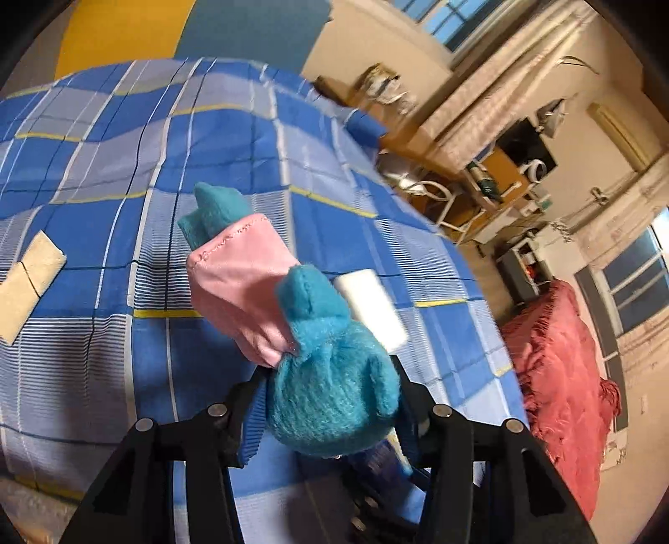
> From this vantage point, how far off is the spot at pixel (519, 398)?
400 mm
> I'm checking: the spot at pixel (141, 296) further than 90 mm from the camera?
Yes
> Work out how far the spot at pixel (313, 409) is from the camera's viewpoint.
89 mm
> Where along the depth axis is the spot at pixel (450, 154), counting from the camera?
1153 mm
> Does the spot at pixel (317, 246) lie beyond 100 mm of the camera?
Yes
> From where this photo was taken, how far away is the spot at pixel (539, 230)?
1869 mm
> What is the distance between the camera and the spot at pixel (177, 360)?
176 mm
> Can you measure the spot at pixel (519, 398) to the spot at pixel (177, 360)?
594 mm
